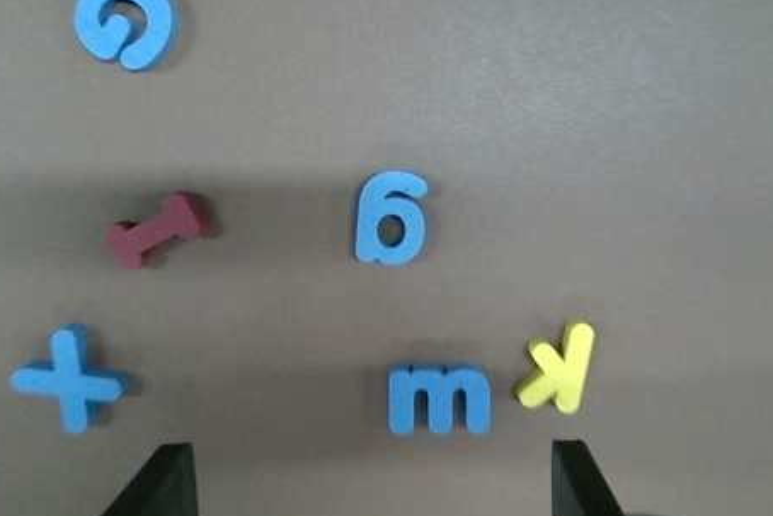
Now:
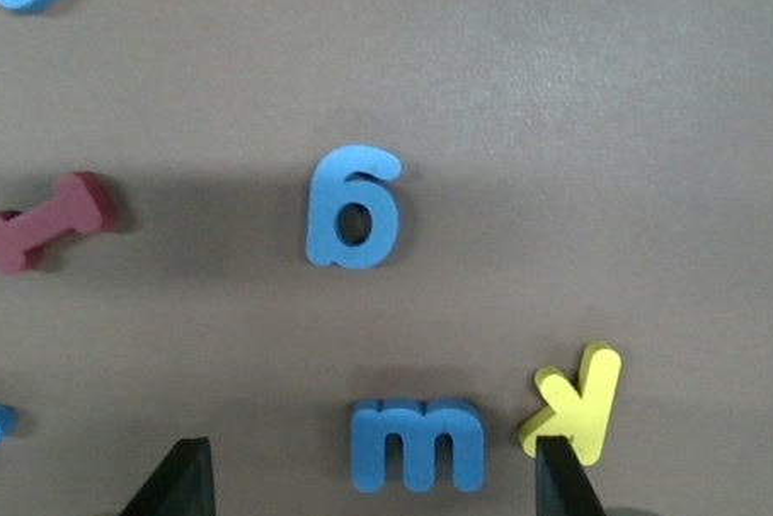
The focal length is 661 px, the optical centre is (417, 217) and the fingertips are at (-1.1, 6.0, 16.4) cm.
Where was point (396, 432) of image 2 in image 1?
[423, 389]
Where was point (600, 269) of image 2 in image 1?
[578, 264]
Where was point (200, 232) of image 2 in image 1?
[272, 237]
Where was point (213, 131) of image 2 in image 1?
[283, 160]
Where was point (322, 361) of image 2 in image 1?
[366, 335]
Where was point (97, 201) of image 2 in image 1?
[196, 215]
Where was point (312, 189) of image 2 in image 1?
[360, 205]
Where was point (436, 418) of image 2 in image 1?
[454, 377]
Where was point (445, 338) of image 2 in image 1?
[460, 317]
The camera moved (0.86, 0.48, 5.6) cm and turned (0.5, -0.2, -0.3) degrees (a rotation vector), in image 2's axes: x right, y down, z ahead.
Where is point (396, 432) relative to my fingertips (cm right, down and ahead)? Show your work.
Match in image 1: (423, 389)
Lens distortion: small
With the camera's turn undone = (423, 389) rotated by (-0.5, 0.2, 0.3) degrees = (424, 395)
Disparity in y = 395 − 432 = -37 px
Pixels from centre = 395 − 217 = 178 px
Depth = (focal length × move down − pixels from centre × move ahead) ÷ disparity = (661 × 0.48 − 178 × 5.6) ÷ (-37) = (317.28 − 996.8) ÷ (-37) = -679.52 ÷ (-37) = 18.4 cm
Right of the camera = (x − centre x) × depth ÷ focal length = (396 − 417) × 18.4 ÷ 661 = -0.6 cm
Down from the camera = (y − centre y) × depth ÷ focal length = (432 − 217) × 18.4 ÷ 661 = 6.0 cm
Offset = (right, down, depth) − fingertips = (-0.6, 6.0, 18.4) − (-1.1, 6.0, 16.4) = (0.5, 0.0, 2.0) cm
Between the fingers? no
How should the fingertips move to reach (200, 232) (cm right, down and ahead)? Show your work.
Match in image 1: (272, 237)
Lens distortion: small
With the camera's turn undone = (272, 237) rotated by (-0.5, 0.2, 0.3) degrees = (274, 242)
Disparity in x = 274 − 200 = 74 px
Pixels from centre = 274 − 417 = -143 px
Depth = (focal length × move right − pixels from centre × move ahead) ÷ disparity = (661 × 0.86 − (-143) × 5.6) ÷ 74 = (568.46 − (-800.8)) ÷ 74 = 1369.26 ÷ 74 = 18.5 cm
Right of the camera = (x − centre x) × depth ÷ focal length = (200 − 417) × 18.5 ÷ 661 = -6.1 cm
Down from the camera = (y − centre y) × depth ÷ focal length = (232 − 217) × 18.5 ÷ 661 = 0.4 cm
Offset = (right, down, depth) − fingertips = (-6.1, 0.4, 18.5) − (-1.1, 6.0, 16.4) = (-5.0, -5.6, 2.1) cm
Between the fingers? no
